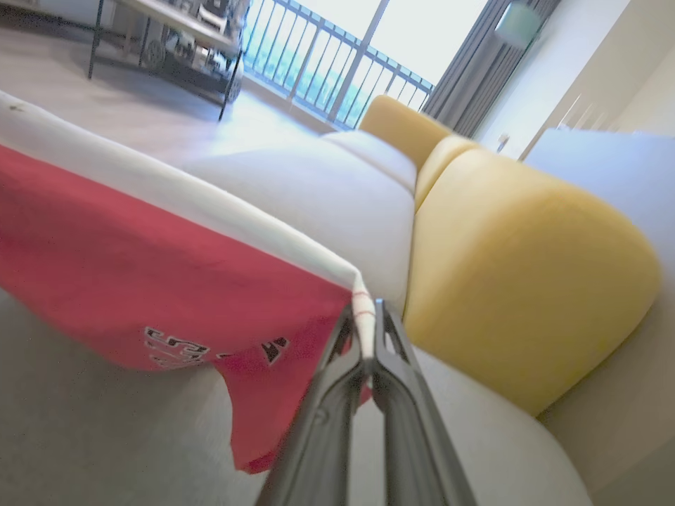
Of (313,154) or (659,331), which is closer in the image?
(659,331)

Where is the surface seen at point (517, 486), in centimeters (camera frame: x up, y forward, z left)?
(-26.1, 34.9, -20.1)

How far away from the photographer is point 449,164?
5.375 feet

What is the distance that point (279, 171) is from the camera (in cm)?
91.5

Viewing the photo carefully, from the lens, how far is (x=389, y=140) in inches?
111.26

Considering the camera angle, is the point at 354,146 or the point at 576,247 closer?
the point at 576,247

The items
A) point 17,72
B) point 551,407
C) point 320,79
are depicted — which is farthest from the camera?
point 320,79

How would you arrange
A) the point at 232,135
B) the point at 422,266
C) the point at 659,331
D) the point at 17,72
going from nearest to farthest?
the point at 659,331
the point at 422,266
the point at 17,72
the point at 232,135

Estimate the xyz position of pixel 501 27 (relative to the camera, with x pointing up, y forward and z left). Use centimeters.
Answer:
(181.2, 279.1, -131.8)

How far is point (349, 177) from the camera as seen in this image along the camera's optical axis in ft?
4.030

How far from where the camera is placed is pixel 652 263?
0.509 meters

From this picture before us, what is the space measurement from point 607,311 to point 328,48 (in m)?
3.966

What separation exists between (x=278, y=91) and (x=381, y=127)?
66.67 inches

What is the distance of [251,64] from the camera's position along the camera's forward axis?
13.051ft

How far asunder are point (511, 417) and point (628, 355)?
0.246 meters

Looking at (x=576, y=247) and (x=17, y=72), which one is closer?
(x=576, y=247)

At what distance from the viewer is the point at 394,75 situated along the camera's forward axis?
12.114 ft

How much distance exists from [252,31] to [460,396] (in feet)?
14.232

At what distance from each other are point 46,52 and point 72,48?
0.294 metres

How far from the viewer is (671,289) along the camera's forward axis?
0.521 metres

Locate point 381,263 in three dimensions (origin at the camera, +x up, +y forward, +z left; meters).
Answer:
(-0.024, 0.763, -0.098)

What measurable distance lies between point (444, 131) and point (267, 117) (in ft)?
5.107

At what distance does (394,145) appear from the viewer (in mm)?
2818
